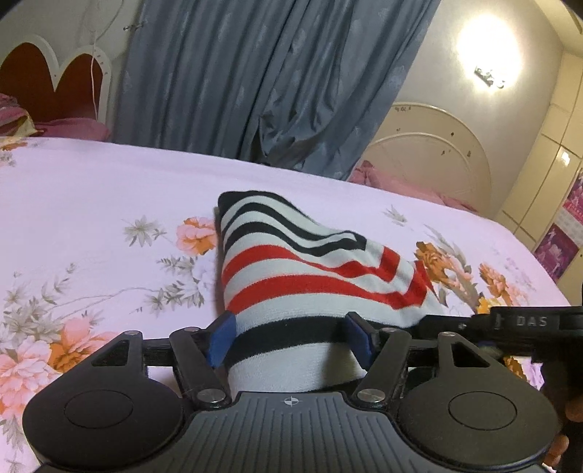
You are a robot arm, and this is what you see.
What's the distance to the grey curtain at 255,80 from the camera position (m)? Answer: 1.17 meters
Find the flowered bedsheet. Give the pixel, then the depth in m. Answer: 91,204, 0.26 meters
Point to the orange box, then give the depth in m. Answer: I can't answer that: there isn't an orange box in the photo.
